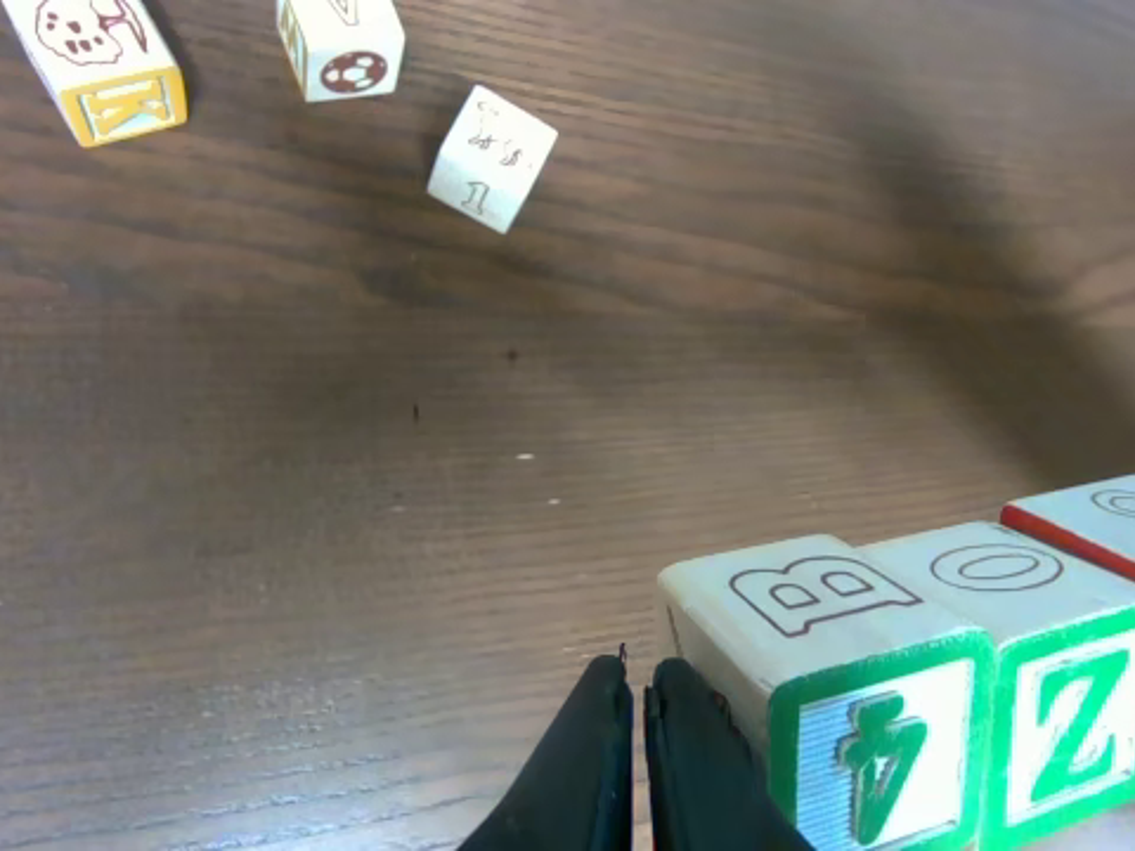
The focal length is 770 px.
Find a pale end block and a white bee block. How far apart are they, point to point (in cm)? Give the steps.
Pale end block: pixel (852, 670), depth ≈ 7.9 cm
White bee block: pixel (500, 143), depth ≈ 24.6 cm
Difference across the image ≈ 13.5 cm
Depth difference = 24.6 - 7.9 = 16.7 cm
Total distance = sqrt(difference across the image^2 + depth difference^2) = sqrt(13.5^2 + 16.7^2) = 21.5 cm
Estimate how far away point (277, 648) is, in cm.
21.6
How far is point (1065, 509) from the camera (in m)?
0.118
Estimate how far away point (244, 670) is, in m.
0.212
